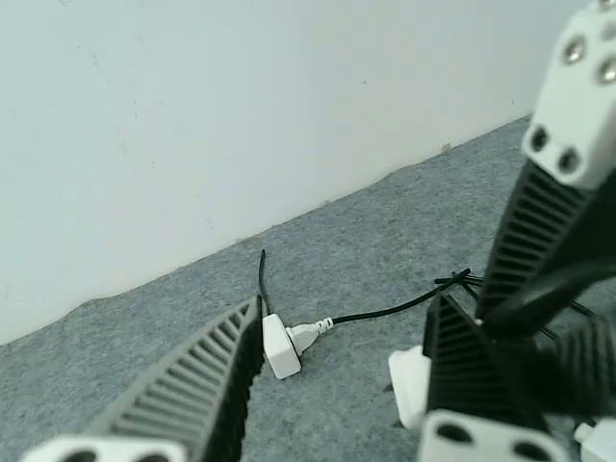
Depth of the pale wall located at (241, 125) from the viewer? 47.6 cm
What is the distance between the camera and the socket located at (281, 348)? 33.0 cm
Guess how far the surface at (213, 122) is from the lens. 46.4 cm
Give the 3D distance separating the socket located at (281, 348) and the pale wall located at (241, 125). 25.7 cm
